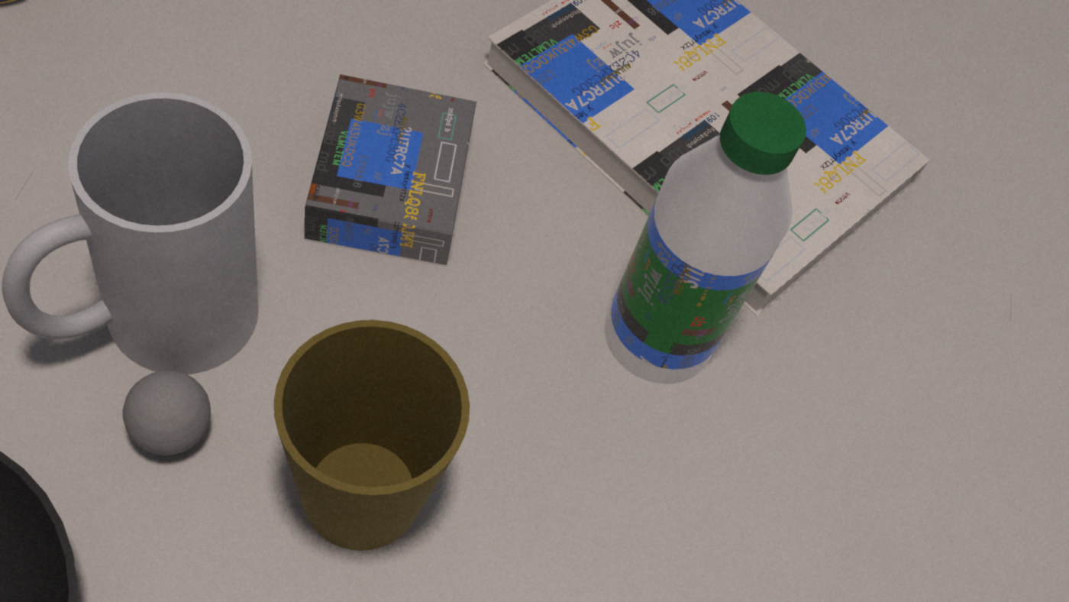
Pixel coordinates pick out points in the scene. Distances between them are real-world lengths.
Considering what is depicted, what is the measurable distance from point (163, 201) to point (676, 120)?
0.266 m

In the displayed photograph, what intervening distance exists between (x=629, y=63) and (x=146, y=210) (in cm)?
26.9

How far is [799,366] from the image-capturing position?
1.944ft

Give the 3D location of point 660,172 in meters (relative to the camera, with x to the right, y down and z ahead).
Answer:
(0.064, -0.066, 0.614)

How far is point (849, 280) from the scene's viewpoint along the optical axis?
2.053 feet

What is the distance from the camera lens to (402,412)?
1.648 feet

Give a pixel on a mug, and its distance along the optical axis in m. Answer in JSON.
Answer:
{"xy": [156, 270], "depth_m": 0.462}

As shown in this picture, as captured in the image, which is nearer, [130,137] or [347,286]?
[130,137]

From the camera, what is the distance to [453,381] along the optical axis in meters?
0.460

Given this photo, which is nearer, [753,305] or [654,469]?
[654,469]

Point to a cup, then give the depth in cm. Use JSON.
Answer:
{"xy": [369, 428], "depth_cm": 51.8}

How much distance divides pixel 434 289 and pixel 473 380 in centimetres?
5.2

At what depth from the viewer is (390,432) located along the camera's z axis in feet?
1.696

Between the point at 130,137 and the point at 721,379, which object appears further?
the point at 721,379

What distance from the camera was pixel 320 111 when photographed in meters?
0.624

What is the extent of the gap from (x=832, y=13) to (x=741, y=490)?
1.083 ft

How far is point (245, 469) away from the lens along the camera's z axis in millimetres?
516

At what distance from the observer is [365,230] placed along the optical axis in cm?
57.0

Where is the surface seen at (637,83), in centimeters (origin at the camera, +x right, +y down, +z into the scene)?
(5.5, -11.7, 64.4)
